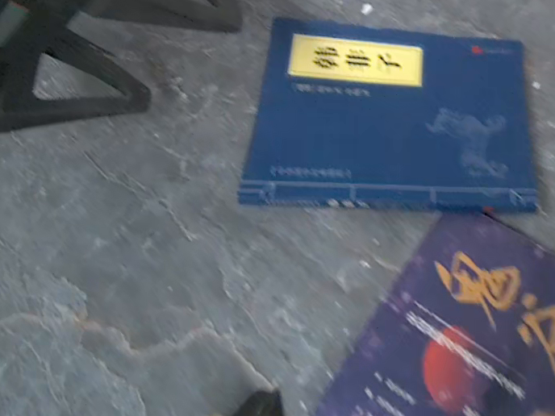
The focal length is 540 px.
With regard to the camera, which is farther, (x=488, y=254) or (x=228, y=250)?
(x=228, y=250)

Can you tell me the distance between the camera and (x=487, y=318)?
0.285m

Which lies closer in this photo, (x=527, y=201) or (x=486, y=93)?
(x=527, y=201)

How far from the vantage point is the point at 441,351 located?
282mm

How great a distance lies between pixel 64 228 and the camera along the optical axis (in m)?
0.369

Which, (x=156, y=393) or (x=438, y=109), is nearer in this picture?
(x=156, y=393)

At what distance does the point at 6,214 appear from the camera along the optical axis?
1.236 feet

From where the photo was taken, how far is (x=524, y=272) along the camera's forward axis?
29.3cm

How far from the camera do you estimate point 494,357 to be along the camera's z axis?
10.87 inches

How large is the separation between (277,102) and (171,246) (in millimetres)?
103

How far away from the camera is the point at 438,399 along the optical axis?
272 millimetres

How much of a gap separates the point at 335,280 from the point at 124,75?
166 millimetres

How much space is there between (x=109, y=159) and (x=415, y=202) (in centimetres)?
19.3

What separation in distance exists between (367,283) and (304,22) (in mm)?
180

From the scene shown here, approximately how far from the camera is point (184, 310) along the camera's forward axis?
1.108ft

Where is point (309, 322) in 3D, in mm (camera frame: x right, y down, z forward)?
(21, 58, 324)

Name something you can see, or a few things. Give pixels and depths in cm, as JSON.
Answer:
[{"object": "yellow label", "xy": [356, 62], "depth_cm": 37.4}]

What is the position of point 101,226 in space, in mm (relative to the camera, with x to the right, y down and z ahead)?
(-96, 7, 365)
